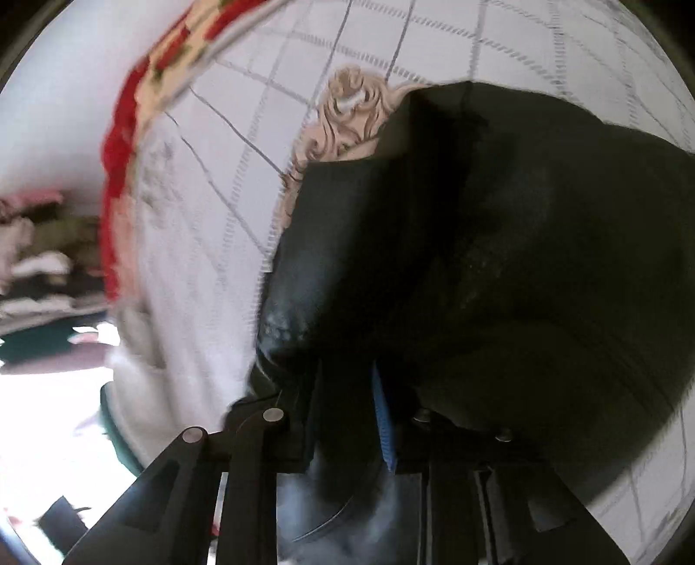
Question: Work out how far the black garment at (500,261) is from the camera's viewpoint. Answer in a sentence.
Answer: The depth is 0.10 m.

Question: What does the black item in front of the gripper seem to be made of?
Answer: Leather or a leather-like material

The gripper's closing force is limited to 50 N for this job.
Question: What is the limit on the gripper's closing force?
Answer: The closing force is limited to 50 N.

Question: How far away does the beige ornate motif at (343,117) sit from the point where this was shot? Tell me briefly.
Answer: 0.15 m.

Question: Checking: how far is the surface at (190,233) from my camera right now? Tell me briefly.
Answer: Estimated at 0.25 m.

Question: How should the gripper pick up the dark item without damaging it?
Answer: Pinch a raised fold gently and lift slowly so the material isn't scratched or pulled.

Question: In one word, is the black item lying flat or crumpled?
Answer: Crumpled

